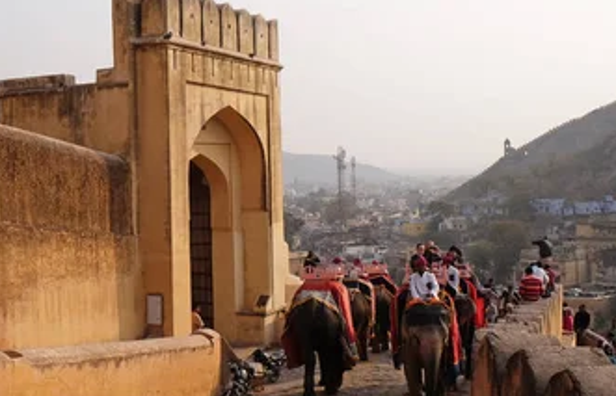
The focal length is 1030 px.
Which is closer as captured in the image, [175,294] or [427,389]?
[427,389]

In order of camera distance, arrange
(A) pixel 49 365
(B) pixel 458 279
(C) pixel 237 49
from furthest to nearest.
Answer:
(C) pixel 237 49 → (B) pixel 458 279 → (A) pixel 49 365

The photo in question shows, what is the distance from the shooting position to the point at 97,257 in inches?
471

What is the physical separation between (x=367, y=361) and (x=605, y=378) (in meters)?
10.8

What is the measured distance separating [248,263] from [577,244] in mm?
62648

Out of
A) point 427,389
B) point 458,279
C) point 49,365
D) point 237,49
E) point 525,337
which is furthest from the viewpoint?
point 237,49

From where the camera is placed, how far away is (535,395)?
209 inches

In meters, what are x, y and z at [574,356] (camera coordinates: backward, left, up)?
(-5.70, -1.43, -0.85)

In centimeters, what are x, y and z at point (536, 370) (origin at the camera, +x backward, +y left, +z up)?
(-541, -117, -89)

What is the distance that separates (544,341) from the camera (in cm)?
655

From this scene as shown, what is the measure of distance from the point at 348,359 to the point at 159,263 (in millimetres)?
2708

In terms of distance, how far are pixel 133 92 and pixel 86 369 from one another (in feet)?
17.3

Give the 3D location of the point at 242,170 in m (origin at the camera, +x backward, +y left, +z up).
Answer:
(-17.06, 1.08, 0.46)

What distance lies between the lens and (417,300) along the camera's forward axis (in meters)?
10.5

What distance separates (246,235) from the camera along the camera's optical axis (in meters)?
17.1

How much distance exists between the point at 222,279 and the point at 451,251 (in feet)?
13.0

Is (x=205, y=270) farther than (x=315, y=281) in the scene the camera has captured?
Yes

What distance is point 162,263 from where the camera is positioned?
1315 centimetres

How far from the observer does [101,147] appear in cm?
1334

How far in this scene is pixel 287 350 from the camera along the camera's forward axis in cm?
1261

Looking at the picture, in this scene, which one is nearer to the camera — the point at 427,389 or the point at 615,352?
the point at 427,389

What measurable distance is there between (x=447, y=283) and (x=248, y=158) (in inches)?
215

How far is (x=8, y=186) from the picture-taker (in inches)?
385
